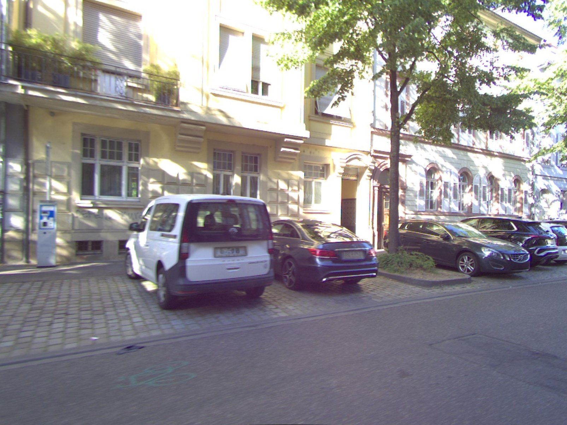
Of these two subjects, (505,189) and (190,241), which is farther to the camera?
(505,189)

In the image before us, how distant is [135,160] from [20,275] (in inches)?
187

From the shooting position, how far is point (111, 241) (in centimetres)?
1058

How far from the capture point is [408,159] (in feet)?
55.5

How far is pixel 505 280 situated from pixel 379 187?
322 inches

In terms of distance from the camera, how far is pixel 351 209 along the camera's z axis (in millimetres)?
16153

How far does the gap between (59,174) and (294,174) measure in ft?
25.5

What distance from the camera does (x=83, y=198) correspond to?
10510 millimetres

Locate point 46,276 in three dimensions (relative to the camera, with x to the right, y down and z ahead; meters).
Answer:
(-5.28, 1.38, 7.89)

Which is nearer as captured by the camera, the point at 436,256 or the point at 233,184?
the point at 436,256

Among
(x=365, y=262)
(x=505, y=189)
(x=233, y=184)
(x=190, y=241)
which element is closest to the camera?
(x=190, y=241)

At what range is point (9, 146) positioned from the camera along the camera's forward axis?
9.49 meters

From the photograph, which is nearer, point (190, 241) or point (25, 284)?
point (190, 241)

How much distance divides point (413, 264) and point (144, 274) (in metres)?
6.62

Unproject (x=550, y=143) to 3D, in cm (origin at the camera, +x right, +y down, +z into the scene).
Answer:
(1505, -374, 1934)

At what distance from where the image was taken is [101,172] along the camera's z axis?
11.0m

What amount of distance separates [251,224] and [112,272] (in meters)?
4.81

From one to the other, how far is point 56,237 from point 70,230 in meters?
0.36

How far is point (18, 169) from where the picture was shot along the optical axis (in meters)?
9.56

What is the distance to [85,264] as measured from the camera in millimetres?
9540

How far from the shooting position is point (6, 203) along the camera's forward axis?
9436 millimetres

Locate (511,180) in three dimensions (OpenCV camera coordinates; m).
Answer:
(14.72, -1.99, 22.17)

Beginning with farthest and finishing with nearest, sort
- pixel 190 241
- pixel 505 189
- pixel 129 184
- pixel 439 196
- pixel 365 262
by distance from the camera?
1. pixel 505 189
2. pixel 439 196
3. pixel 129 184
4. pixel 365 262
5. pixel 190 241
